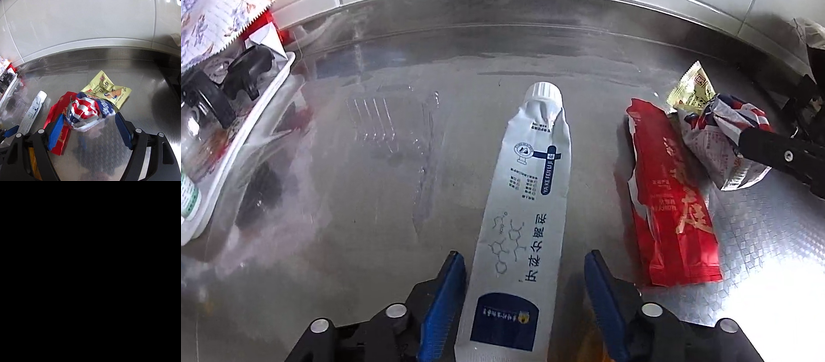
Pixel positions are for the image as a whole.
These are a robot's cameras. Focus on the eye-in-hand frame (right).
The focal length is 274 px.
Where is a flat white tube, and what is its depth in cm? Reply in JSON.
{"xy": [527, 217], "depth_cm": 13.2}
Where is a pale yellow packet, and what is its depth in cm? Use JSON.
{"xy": [695, 89], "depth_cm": 21.4}
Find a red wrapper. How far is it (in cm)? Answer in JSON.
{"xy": [671, 203], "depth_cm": 14.1}
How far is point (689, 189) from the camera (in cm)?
15.0
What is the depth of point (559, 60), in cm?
24.1
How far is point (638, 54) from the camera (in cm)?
27.7
